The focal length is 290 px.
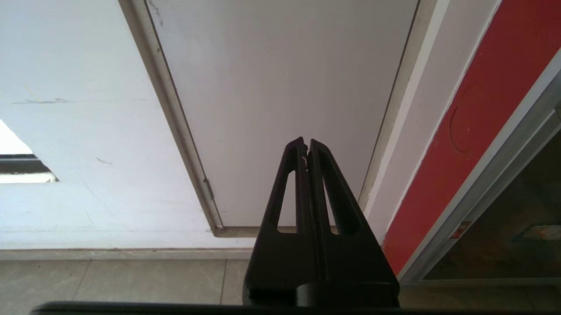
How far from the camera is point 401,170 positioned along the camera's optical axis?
735 millimetres

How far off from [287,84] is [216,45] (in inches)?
6.16

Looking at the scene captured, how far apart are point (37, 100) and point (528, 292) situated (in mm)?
1457

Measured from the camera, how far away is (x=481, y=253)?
2.390 feet

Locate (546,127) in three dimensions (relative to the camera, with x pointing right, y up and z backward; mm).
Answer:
(400, 51, -422)

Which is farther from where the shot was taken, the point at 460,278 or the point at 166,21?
the point at 460,278

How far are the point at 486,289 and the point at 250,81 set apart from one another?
3.269 ft

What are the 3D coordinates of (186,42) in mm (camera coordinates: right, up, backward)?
(-171, 219, -524)

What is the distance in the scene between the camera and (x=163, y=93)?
59.2cm

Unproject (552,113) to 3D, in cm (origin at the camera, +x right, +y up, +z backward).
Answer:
(39.2, 6.9, -40.4)

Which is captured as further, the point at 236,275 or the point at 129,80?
the point at 236,275

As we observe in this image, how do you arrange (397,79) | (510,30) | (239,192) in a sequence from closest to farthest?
(510,30) < (397,79) < (239,192)

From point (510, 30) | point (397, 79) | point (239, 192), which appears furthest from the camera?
point (239, 192)

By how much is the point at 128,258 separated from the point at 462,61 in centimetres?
117.7

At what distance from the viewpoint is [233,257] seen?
3.429 feet

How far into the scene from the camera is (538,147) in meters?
0.449

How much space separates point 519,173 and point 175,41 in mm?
666

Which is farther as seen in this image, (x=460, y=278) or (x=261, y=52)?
(x=460, y=278)

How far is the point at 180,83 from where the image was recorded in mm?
586

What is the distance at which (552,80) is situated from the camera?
0.371 metres

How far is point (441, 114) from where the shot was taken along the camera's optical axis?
0.604 metres

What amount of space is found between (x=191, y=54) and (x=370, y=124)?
419 mm

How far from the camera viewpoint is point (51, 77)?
1.784 ft
